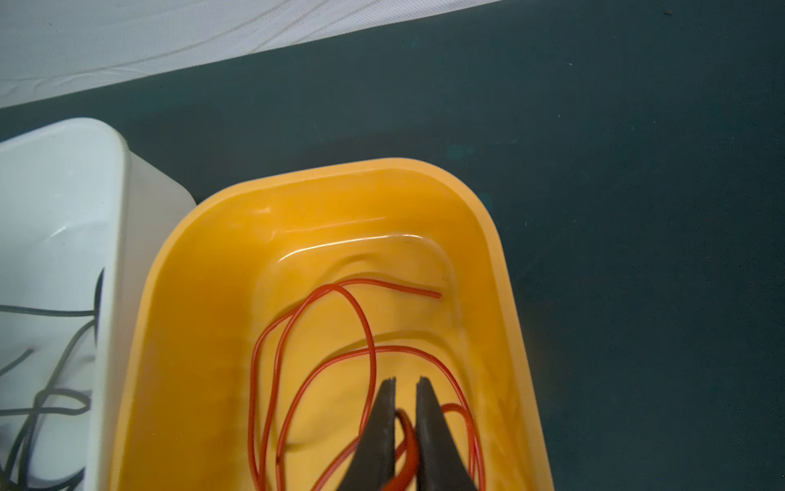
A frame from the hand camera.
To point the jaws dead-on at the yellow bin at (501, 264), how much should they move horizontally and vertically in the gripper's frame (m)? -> 0.040 meters to the right / 0.029 meters up
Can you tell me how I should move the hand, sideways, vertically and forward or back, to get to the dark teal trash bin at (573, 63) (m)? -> not in the image
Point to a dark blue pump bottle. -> not in view
